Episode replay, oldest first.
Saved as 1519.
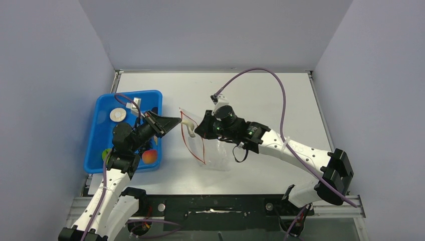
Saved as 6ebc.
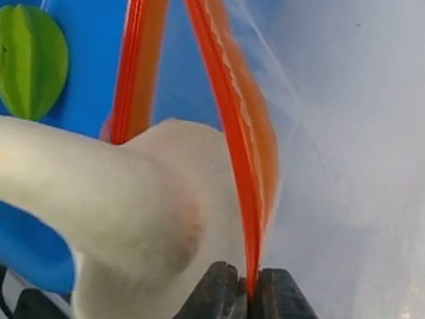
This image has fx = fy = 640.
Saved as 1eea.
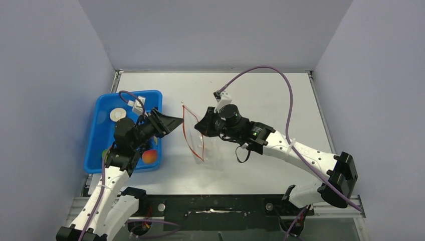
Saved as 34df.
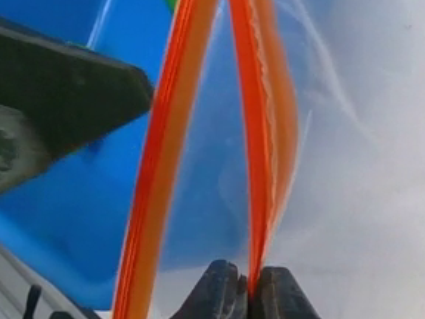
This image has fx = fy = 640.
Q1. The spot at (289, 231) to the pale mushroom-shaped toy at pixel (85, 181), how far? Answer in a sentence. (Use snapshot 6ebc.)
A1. The segment joining the spot at (289, 231) and the pale mushroom-shaped toy at pixel (85, 181) has a length of 278 millimeters.

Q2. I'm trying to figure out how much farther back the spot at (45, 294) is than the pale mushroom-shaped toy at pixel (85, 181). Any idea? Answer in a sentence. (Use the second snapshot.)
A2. With the pale mushroom-shaped toy at pixel (85, 181) set to zero depth, the spot at (45, 294) sits at 409 millimeters.

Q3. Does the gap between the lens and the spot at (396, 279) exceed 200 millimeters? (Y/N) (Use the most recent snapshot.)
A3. Y

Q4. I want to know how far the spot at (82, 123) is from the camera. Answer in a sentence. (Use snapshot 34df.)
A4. The image puts the spot at (82, 123) at a depth of 206 millimeters.

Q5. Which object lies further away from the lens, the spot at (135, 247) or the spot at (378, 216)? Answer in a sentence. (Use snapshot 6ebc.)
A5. Checking the spot at (135, 247) against the spot at (378, 216), the farther from the camera turns out to be the spot at (378, 216).

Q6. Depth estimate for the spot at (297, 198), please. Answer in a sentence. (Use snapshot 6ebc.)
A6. From the look of it, the spot at (297, 198) is 393 millimeters from the camera.

